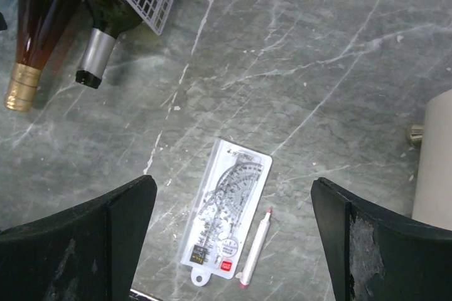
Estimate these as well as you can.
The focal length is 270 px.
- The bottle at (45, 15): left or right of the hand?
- Left.
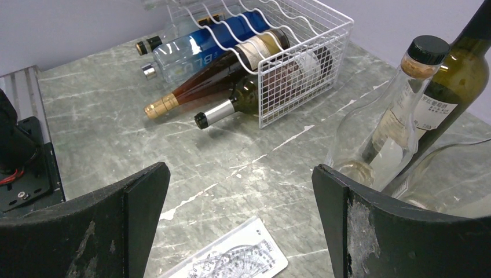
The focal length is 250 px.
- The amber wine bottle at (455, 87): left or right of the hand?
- Right.
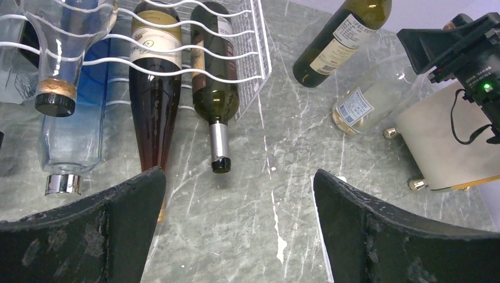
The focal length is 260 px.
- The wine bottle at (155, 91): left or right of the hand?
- Left.
